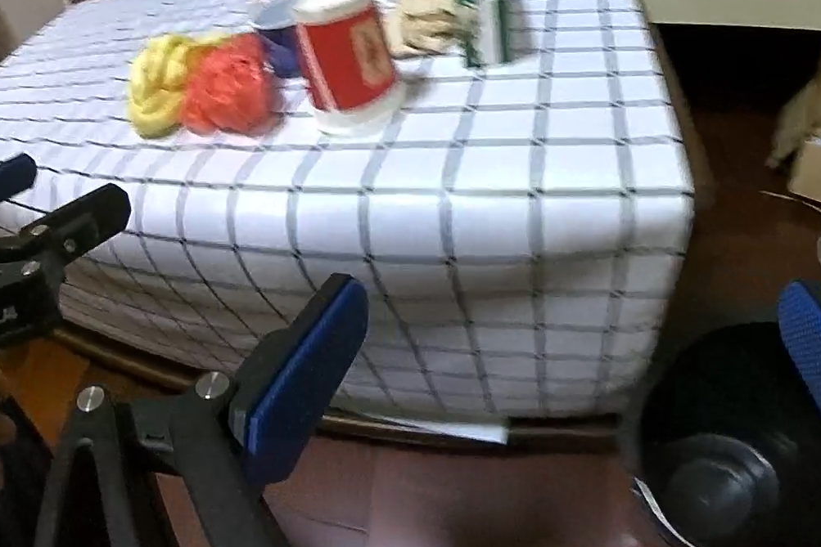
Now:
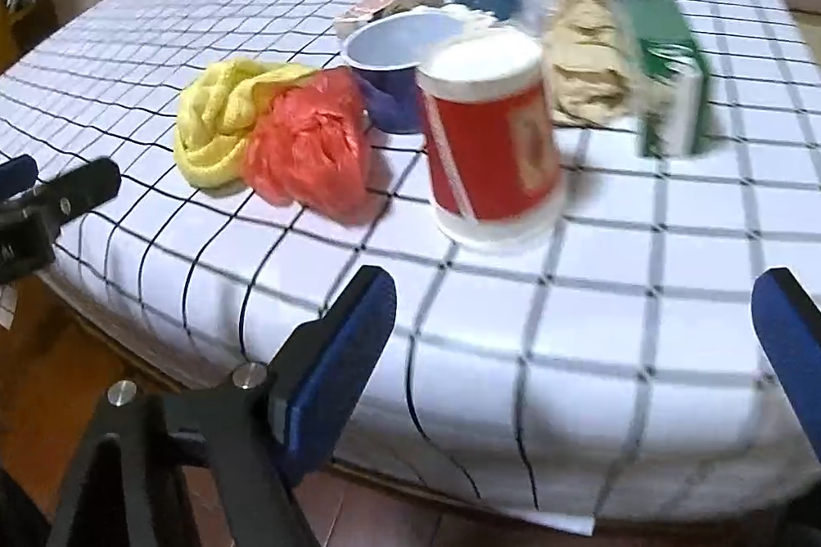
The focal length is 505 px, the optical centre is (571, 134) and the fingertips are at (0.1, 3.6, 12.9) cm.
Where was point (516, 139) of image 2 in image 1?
[357, 47]
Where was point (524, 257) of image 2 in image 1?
[371, 135]
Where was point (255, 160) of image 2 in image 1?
[189, 102]
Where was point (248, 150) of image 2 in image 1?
[184, 100]
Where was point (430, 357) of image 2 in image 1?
[301, 202]
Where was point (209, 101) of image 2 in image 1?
[154, 65]
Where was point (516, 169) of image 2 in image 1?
[359, 69]
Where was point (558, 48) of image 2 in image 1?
[408, 1]
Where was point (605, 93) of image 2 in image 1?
[442, 29]
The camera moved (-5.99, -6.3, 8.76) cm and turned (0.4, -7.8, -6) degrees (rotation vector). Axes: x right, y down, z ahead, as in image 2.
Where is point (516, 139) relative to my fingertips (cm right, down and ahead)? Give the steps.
Same point in image 1: (357, 47)
Lens distortion: too large to triangulate
Depth by eye ≈ 20.3 cm
Right of the camera = (x − centre x) × depth ÷ focal length = (516 − 571) × 20.3 ÷ 505 = -2.2 cm
Down from the camera = (y − centre y) × depth ÷ focal length = (139 − 134) × 20.3 ÷ 505 = 0.2 cm
Offset = (right, down, depth) − fingertips = (-2.2, 0.2, 20.3) − (0.1, 3.6, 12.9) = (-2.3, -3.4, 7.4) cm
Is that point where the fingertips would close? no
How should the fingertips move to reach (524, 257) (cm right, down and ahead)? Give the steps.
Same point in image 1: (371, 135)
Lens distortion: small
Without the rotation = (371, 135) rotated by (-0.4, 7.8, 6) degrees = (448, 122)
Parallax in y = 122 − 257 = -135 px
Pixels from centre = 122 − 134 = -12 px
Depth = (focal length × move down − pixels from centre × move ahead) ÷ parallax = (505 × (-6.3) − (-12) × 8.76) ÷ (-135) = (-3181.5 − (-105.12)) ÷ (-135) = -3076.38 ÷ (-135) = 22.8 cm
Right of the camera ≈ -2.2 cm
Down from the camera ≈ 5.7 cm
Offset = (right, down, depth) − fingertips = (-2.2, 5.7, 22.8) − (0.1, 3.6, 12.9) = (-2.3, 2.1, 9.9) cm
Is that point where the fingertips would close? no
